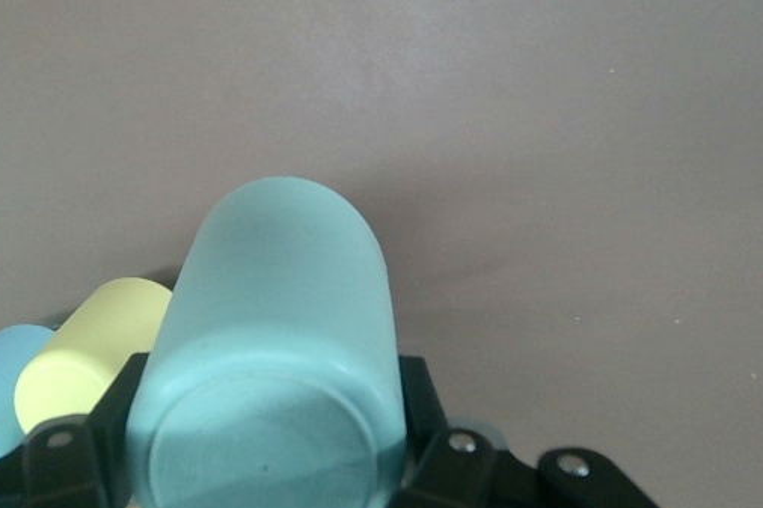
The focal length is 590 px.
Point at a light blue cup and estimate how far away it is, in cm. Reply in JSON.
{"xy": [264, 425], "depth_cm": 11.0}
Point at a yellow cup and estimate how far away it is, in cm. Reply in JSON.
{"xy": [113, 326], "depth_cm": 30.4}
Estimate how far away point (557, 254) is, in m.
0.41
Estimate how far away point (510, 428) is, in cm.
42.8
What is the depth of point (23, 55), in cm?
42.7
